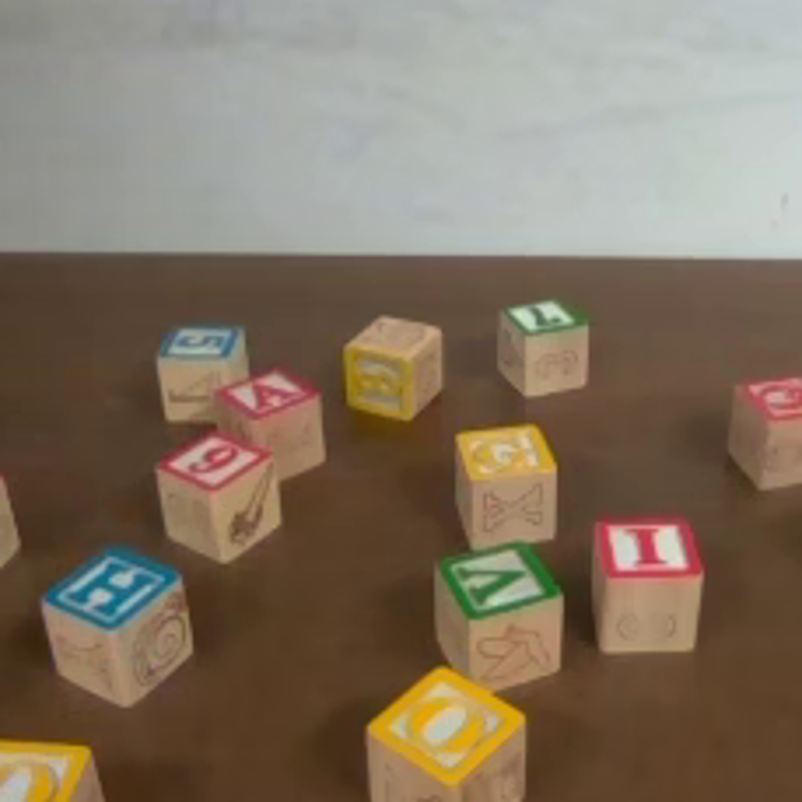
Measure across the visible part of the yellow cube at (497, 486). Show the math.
True size ≈ 3.4 cm
Edges: (457, 486), (555, 486)
Size in the image = 555 − 457 = 98 px
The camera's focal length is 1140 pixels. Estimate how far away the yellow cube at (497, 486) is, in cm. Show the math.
Distance = focal length × true size / size in the image = 1140 × 3.4 / 98 = 39.6 cm
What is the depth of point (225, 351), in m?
0.468
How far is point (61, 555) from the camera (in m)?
0.399
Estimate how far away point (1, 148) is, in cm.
60.3
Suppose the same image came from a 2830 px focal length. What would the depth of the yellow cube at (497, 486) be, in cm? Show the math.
Distance = focal length × true size / size in the image = 2830 × 3.4 / 98 = 98.2 cm
